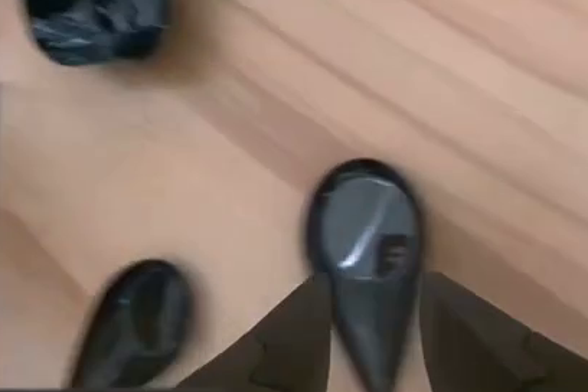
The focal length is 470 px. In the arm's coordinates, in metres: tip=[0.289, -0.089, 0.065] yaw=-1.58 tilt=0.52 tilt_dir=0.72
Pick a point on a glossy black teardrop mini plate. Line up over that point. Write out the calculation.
Glossy black teardrop mini plate: at (363, 224)
Going straight down, the gripper lands at: (432, 263)
Gap right in the picture ≈ -0.024 m
Gap up in the picture ≈ 0.016 m
Picture right, in the arm's axes = (cos(yaw), sin(yaw)) = (cos(-1.58), sin(-1.58)) = (-0.009, -1.000)
Picture up, in the arm's axes = (-sin(yaw), cos(yaw)) = (1.000, -0.009)
Move = gap right × picture right + gap up × picture up = -0.024 × (-0.009, -1.000) + 0.016 × (1.000, -0.009) = (0.016, 0.024) m
Target = tip + move = (0.289, -0.089) + (0.016, 0.024) = (0.305, -0.065) m
Distance to move = √(0.016² + 0.024²) = 0.029 m
Lined up before moving (within 0.02 m)? 0.029 ≥ 0.02, so no
